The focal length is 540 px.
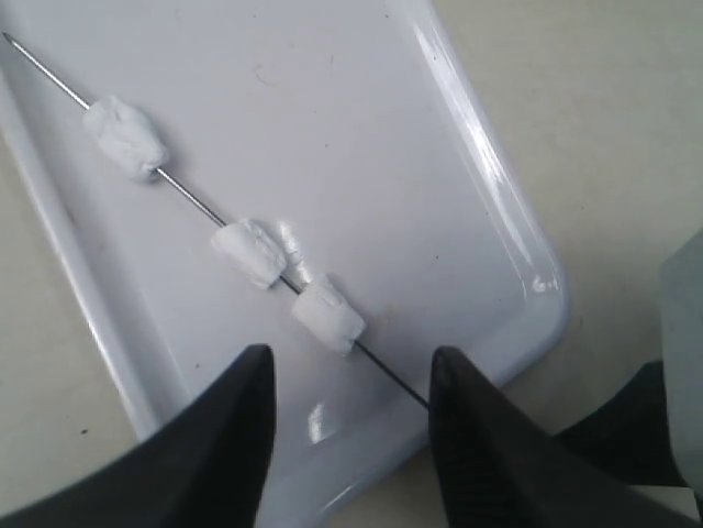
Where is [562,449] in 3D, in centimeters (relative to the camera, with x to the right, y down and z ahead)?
(3.1, 3.0, 7.9)

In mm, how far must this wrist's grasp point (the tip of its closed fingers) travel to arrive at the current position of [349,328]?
74

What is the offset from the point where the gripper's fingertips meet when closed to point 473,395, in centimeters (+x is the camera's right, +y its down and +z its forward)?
(2.0, -0.5, -2.6)

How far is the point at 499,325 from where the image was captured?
0.797 feet

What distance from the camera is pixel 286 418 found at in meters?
0.191

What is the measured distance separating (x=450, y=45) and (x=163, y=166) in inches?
6.08

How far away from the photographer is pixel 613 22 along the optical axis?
1.154ft

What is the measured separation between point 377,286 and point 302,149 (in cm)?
6.4

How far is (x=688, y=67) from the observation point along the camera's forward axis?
37.8cm

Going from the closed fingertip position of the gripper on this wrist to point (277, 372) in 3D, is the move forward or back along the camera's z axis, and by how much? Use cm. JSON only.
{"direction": "forward", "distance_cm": 7.4}

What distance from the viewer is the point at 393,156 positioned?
24.1 centimetres

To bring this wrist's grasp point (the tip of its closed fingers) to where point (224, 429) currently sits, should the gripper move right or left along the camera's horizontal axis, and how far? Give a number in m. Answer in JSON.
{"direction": "left", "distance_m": 0.020}

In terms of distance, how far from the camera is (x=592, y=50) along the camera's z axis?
0.334 meters

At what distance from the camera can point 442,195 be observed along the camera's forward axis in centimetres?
24.8

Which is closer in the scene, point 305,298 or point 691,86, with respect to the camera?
point 305,298

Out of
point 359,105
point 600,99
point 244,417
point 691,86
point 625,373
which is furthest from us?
point 691,86

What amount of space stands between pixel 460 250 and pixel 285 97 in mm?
102

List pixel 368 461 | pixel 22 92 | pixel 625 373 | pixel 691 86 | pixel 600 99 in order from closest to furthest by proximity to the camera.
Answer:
pixel 22 92 → pixel 368 461 → pixel 625 373 → pixel 600 99 → pixel 691 86

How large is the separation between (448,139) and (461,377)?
17.6 centimetres

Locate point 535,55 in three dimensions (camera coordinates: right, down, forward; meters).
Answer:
(0.105, -0.104, 0.308)

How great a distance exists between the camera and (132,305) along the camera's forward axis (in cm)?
17.8

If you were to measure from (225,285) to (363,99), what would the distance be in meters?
0.105

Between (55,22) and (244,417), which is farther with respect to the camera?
(55,22)

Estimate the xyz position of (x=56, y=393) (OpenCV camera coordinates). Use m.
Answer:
(-0.088, 0.046, 0.165)

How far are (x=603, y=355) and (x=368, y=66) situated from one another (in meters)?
0.181

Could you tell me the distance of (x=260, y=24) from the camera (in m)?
0.229

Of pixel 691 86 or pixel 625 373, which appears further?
pixel 691 86
